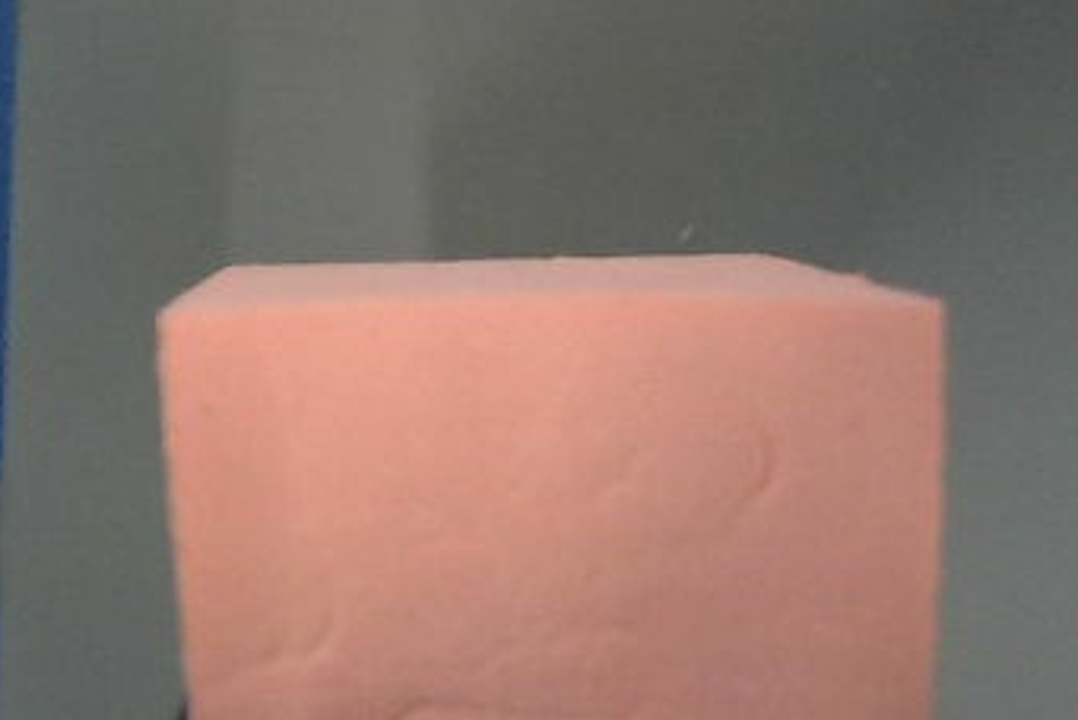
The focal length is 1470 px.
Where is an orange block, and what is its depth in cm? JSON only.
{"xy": [559, 543], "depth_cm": 12.2}
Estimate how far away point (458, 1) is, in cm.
23.3
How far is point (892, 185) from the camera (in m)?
0.24
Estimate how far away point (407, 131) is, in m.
0.23
